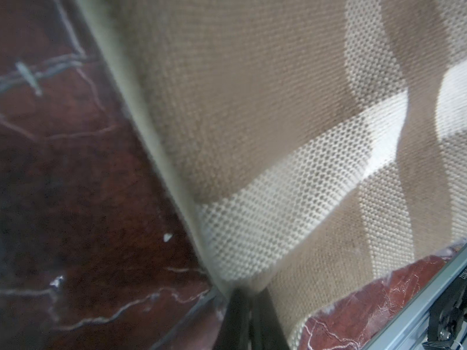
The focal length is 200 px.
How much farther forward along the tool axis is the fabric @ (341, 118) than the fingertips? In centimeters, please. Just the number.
1.9
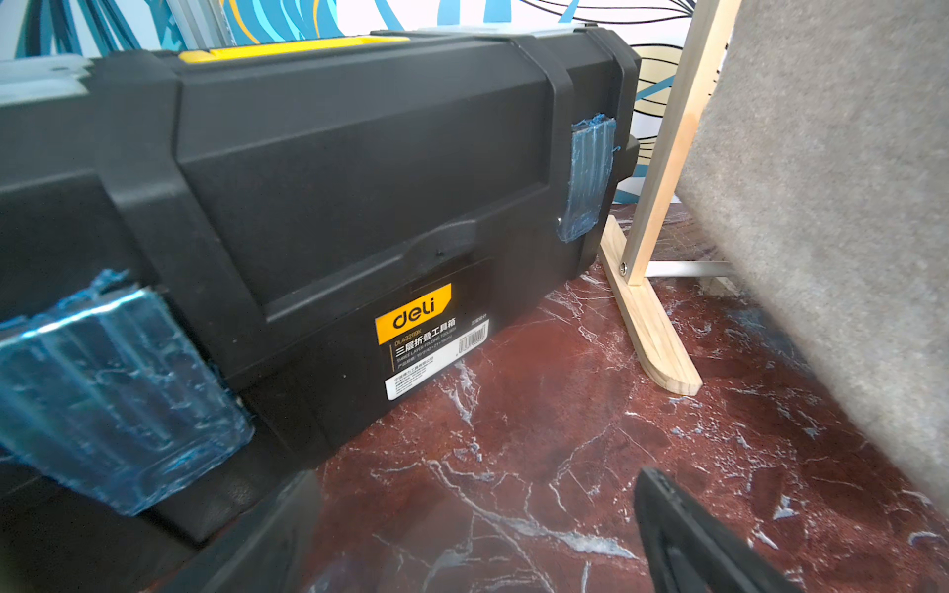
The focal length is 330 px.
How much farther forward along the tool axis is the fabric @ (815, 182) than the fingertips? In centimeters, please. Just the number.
13.1
